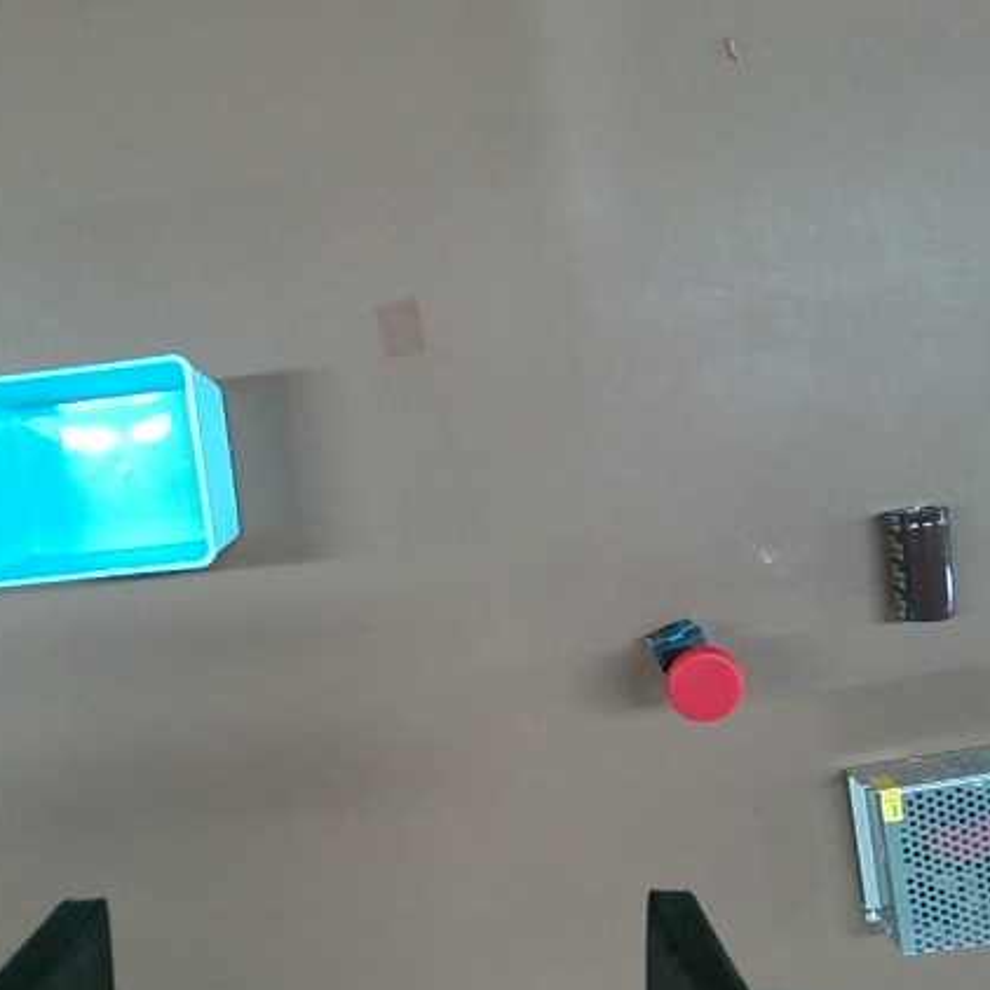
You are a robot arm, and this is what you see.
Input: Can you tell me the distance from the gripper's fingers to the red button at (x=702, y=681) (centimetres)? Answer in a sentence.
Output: The red button at (x=702, y=681) sits 32.4cm from the gripper's fingertips.
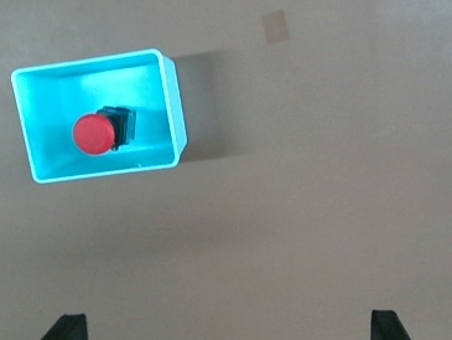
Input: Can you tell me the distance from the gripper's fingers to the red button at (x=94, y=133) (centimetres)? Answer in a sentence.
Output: The red button at (x=94, y=133) sits 31.4cm from the gripper's fingertips.
